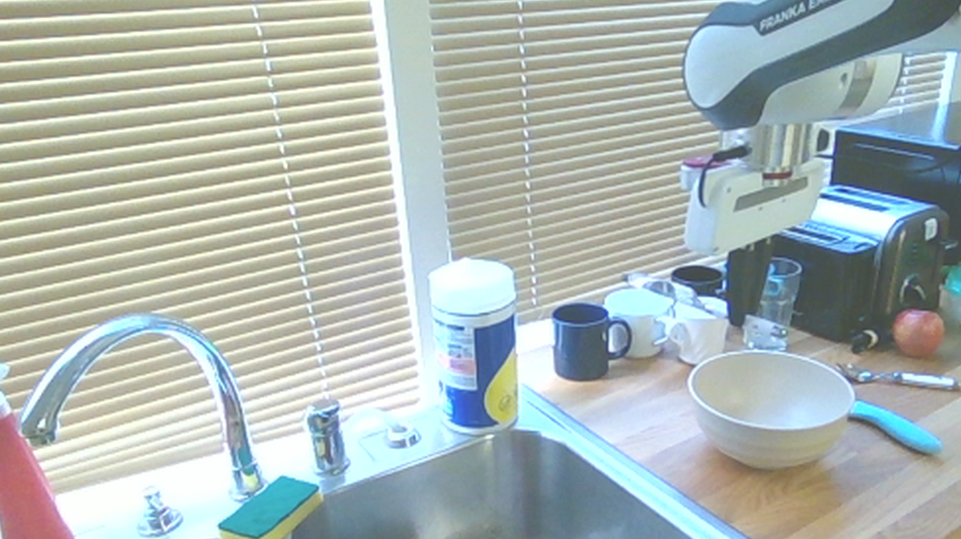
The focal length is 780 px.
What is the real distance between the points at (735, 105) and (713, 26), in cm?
6.3
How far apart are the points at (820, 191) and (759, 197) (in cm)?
10.6
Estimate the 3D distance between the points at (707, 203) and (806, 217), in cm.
17.5
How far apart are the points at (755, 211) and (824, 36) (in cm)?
26.3
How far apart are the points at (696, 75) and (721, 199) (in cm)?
13.8
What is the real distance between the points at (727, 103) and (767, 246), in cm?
24.4
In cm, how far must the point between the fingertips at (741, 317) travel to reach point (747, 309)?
2.0
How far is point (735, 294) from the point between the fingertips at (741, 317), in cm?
3.5
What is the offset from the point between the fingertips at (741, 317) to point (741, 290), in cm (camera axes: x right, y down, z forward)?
-0.9, -2.9, -2.9
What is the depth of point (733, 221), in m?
0.741
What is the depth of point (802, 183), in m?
0.806
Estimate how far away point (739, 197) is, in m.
0.740
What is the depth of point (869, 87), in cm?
62.0
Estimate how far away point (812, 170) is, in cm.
80.3
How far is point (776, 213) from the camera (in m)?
0.786
